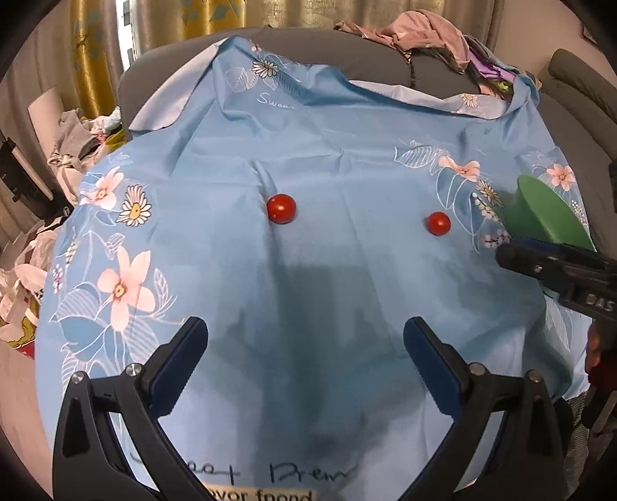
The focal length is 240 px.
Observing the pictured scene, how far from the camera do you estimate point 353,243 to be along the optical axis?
23.7cm

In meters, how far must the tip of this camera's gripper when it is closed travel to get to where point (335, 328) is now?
0.062

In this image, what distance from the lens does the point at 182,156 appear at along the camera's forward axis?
0.969 feet

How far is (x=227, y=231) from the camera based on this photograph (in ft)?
0.697

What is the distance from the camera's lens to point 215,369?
153 mm

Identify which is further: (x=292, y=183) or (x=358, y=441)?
(x=292, y=183)

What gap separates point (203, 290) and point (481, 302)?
0.902ft

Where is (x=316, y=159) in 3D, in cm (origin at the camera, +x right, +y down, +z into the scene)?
(1.0, -11.5, 27.9)

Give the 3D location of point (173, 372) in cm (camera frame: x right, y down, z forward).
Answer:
(-5.1, 4.5, 6.9)

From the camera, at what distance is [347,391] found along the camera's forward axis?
5.78 inches

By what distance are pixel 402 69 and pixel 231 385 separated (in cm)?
73.4

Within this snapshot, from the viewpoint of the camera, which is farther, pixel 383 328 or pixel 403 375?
pixel 383 328

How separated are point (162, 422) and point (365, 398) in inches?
6.11

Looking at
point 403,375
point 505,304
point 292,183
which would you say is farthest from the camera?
point 292,183

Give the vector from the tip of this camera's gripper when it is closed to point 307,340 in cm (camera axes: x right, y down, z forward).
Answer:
(-0.1, 3.3, 4.3)

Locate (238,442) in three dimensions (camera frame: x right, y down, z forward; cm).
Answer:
(-4.9, 13.3, 12.0)

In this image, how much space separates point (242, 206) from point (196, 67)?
1.334 ft

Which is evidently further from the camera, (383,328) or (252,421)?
(383,328)

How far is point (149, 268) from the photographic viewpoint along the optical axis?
19.5cm

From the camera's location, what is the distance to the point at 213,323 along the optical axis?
17.4 cm

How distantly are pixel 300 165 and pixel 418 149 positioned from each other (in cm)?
18.7

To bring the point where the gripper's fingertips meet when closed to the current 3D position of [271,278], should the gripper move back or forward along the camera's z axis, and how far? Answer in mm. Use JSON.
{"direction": "forward", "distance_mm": 50}

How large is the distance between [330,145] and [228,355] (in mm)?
276

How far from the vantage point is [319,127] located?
1.233 feet

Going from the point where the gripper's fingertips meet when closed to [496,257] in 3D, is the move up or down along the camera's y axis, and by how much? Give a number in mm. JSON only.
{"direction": "up", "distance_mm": 31}

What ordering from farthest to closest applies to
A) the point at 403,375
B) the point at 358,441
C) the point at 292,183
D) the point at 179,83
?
the point at 179,83 > the point at 292,183 > the point at 403,375 > the point at 358,441

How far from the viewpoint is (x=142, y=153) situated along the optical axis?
0.307 metres
